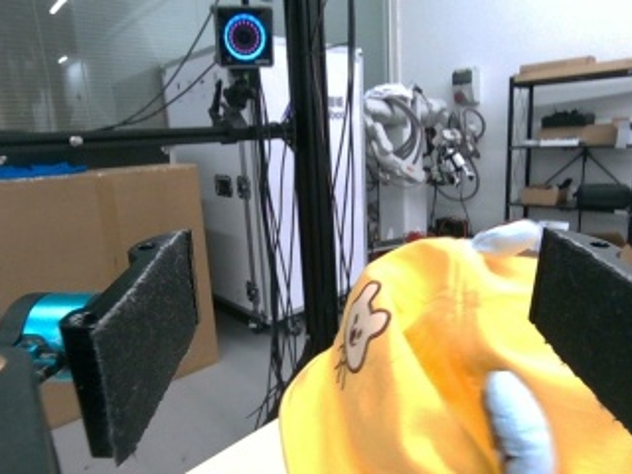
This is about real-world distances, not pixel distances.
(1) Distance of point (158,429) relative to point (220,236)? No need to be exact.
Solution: Roughly 98 centimetres
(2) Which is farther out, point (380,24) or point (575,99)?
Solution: Point (380,24)
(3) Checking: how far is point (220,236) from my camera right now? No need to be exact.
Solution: Roughly 220 centimetres
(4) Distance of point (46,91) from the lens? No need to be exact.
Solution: Roughly 215 centimetres
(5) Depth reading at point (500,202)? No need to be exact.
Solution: Roughly 309 centimetres
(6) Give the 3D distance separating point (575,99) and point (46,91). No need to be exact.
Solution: Roughly 307 centimetres
